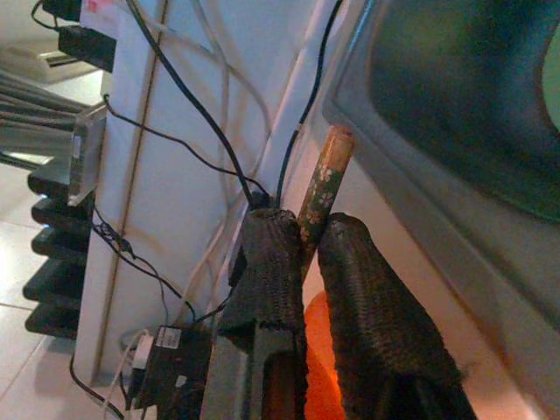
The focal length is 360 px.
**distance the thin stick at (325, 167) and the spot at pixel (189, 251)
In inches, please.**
18 inches.

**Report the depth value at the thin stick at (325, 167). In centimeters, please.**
10 centimeters.

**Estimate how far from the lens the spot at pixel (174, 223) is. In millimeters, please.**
506 millimeters.

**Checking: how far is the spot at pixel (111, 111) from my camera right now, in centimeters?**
42 centimeters.

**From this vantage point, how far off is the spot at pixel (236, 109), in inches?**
17 inches.

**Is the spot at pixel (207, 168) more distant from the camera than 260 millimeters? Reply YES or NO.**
YES.

